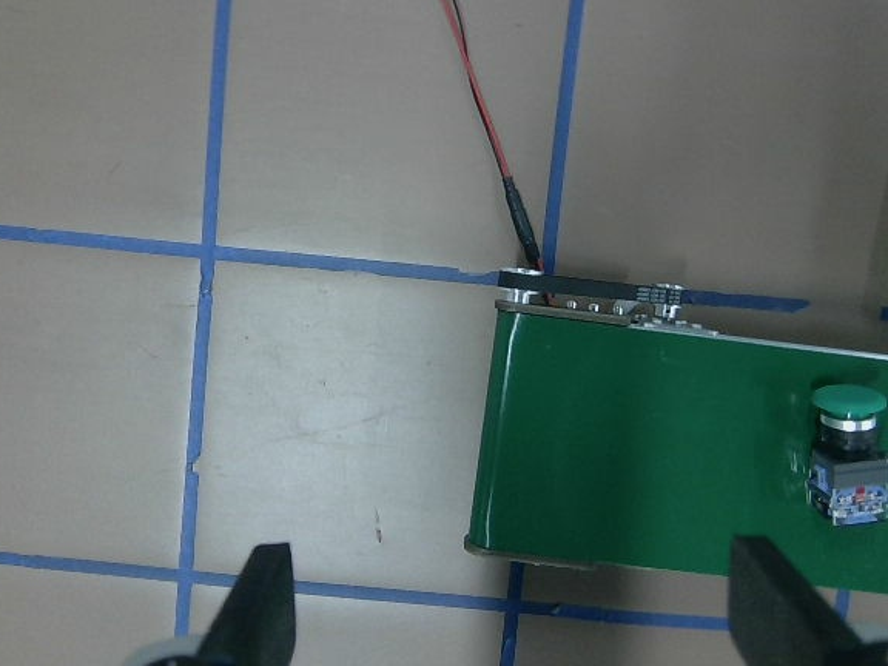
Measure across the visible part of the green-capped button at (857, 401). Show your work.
Real size ≈ 4.3 cm
Edges: (813, 401), (885, 401)
Apparent size = 885 − 813 = 72 px
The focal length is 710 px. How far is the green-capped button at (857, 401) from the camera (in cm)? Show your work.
Distance = focal length × real size / apparent size = 710 × 4.3 / 72 = 42.4 cm
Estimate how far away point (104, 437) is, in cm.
51.4
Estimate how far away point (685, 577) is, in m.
0.52
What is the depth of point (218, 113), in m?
0.49
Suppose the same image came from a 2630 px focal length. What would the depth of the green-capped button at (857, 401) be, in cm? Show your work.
Distance = focal length × real size / apparent size = 2630 × 4.3 / 72 = 157.1 cm
